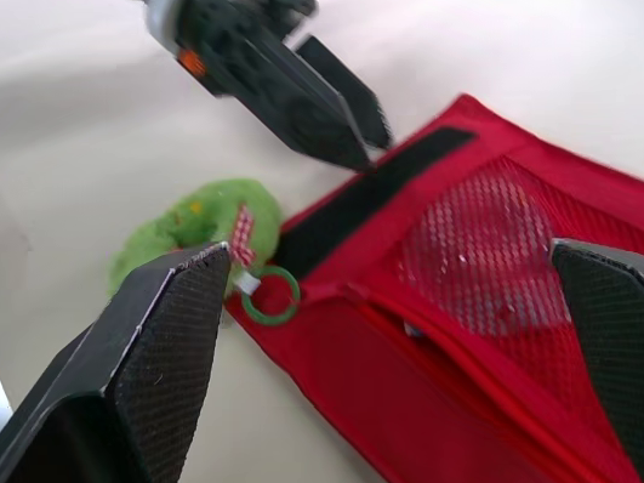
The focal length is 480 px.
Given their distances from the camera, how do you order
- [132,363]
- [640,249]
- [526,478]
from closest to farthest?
[132,363] → [526,478] → [640,249]

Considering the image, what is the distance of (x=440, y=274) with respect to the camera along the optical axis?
7.32 inches

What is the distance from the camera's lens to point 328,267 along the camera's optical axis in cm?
19.5

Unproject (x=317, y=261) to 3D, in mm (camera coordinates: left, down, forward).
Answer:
(2, 8, 198)

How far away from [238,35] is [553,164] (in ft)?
0.499

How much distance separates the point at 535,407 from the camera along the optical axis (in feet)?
0.500

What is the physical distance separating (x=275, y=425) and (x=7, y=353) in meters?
0.108

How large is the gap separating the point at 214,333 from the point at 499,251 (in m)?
0.133

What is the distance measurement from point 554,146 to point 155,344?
0.720ft

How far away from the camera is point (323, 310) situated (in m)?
0.184

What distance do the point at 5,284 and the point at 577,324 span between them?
215 mm

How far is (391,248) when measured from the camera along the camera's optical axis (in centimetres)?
19.7

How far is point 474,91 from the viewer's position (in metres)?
0.259

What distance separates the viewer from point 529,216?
0.645ft

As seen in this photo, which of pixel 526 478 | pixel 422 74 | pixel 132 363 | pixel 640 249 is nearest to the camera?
pixel 132 363

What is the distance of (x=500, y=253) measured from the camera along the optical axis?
0.188 meters

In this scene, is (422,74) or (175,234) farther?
(422,74)

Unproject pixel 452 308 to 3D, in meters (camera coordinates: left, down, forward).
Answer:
(-0.050, 0.025, 0.178)

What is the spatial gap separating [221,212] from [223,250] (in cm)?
10.4

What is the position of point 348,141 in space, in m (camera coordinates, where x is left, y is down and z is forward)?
(-0.010, -0.038, 0.179)

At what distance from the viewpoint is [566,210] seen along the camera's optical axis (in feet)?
0.657

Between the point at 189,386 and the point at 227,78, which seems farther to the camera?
the point at 227,78
